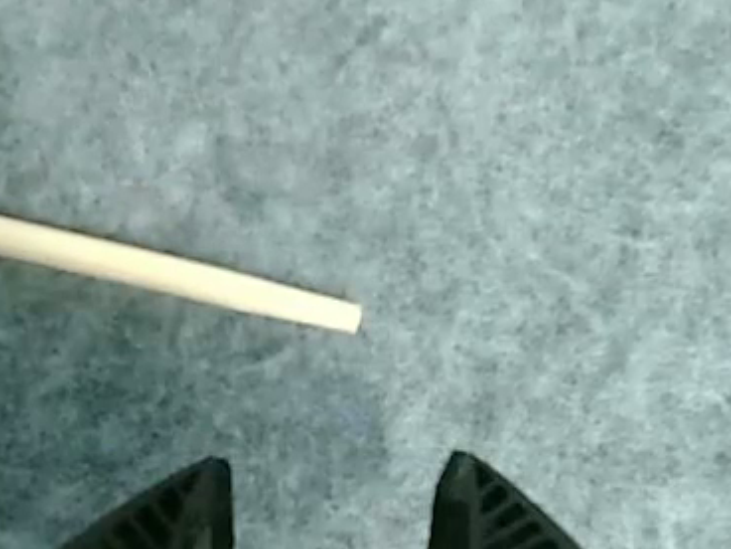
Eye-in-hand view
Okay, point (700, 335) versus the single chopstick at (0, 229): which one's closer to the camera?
the single chopstick at (0, 229)
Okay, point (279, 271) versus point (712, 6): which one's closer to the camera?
point (279, 271)
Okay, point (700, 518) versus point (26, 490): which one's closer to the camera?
point (26, 490)
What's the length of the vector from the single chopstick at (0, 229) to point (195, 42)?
1.7 inches
